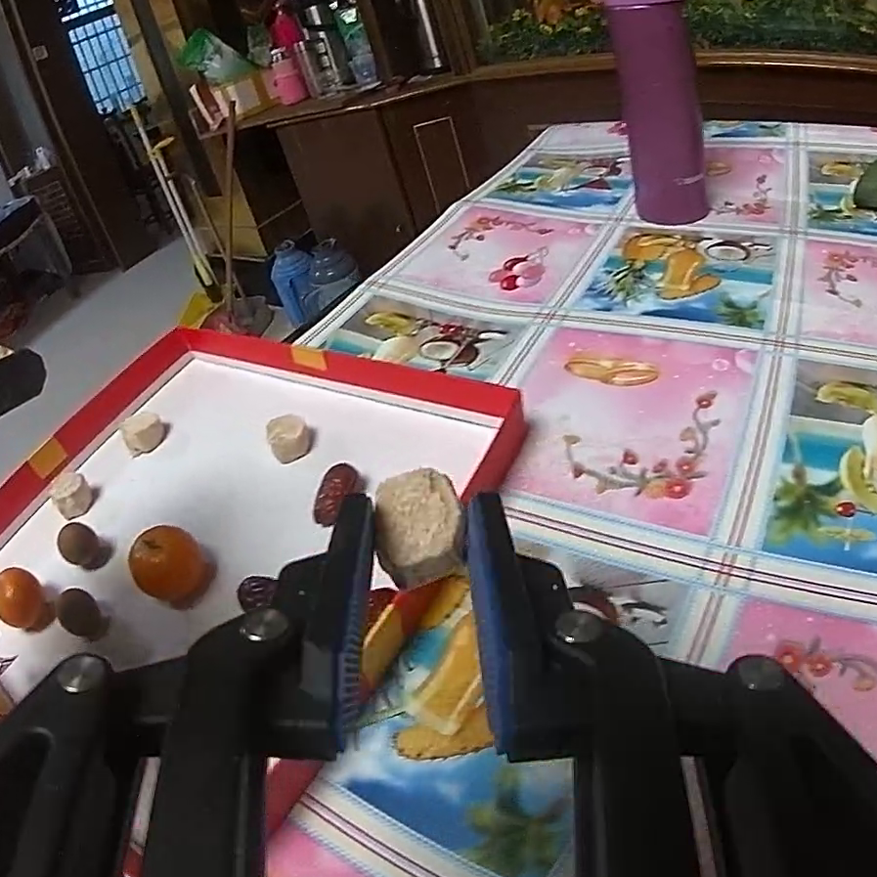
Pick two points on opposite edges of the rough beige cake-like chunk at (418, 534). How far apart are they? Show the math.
Physical size ~ 2.5 cm
Edge pixels: (415, 470), (422, 585)
Size in the image = sqrt((422 - 415)**2 + (585 - 470)**2) = 115 px
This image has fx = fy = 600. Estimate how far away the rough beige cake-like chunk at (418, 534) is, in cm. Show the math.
Depth = focal length * physical size / size in the image = 600 * 2.5 / 115 = 13.0 cm
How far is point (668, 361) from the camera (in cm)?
30.8
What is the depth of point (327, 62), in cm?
169.0
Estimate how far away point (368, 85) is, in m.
1.58
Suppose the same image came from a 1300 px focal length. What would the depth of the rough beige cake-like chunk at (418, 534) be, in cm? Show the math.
Depth = focal length * physical size / size in the image = 1300 * 2.5 / 115 = 28.3 cm
